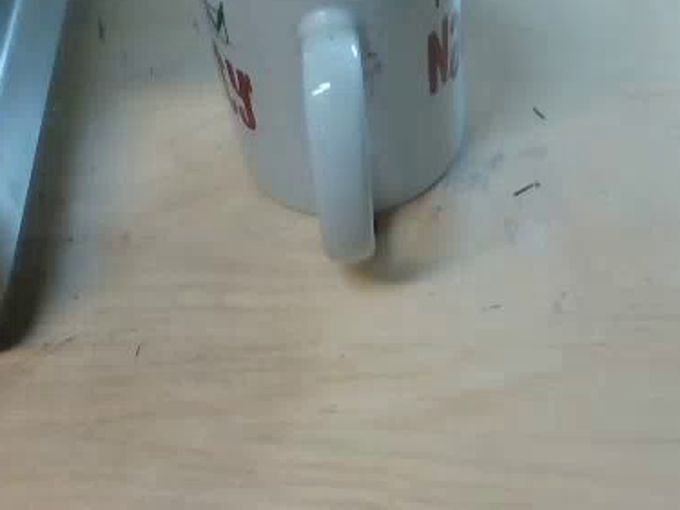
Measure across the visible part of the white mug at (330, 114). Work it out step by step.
True span ~ 7.7 cm
Endpoints: (234, 114), (463, 114)
Apparent span = 463 - 234 = 229 px
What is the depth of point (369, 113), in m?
0.339
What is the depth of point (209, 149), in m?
0.407
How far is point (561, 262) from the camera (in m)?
0.356
